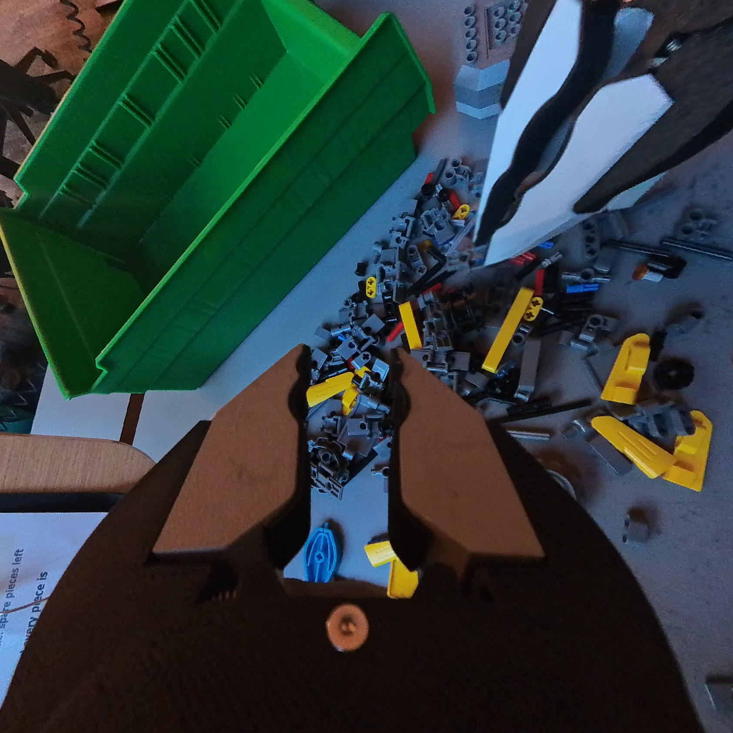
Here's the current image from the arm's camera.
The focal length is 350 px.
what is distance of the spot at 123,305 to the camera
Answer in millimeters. 318 millimeters
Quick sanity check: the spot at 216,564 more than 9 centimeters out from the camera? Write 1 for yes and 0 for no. 0
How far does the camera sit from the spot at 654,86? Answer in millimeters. 117 millimeters
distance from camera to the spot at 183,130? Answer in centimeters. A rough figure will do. 32 centimeters
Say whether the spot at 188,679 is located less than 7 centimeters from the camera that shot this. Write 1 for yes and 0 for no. 1
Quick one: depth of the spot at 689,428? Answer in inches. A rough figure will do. 7 inches
